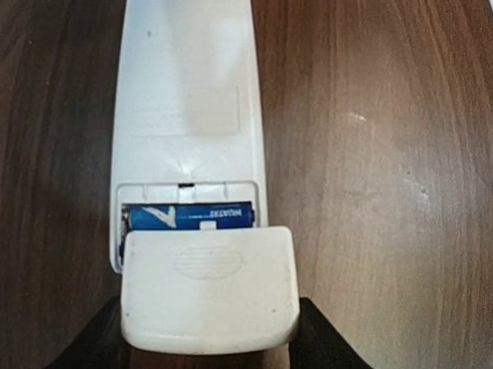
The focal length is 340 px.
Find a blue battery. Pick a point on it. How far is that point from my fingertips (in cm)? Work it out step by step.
Where the fingertips would meet: pixel (209, 315), depth ≈ 9.3 cm
Blue battery: pixel (229, 215), depth ≈ 11.0 cm
Forward = object depth − fingertip depth = 11.0 − 9.3 = 1.7 cm
Right of the fingertips ≈ 0.7 cm
Down from the fingertips ≈ -2.8 cm
Distance = √(forward² + right² + down²) = √(1.7² + 0.7² + (-2.8)²) = 3.3 cm
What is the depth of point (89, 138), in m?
0.137
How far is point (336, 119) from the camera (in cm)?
13.3
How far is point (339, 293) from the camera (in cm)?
11.4
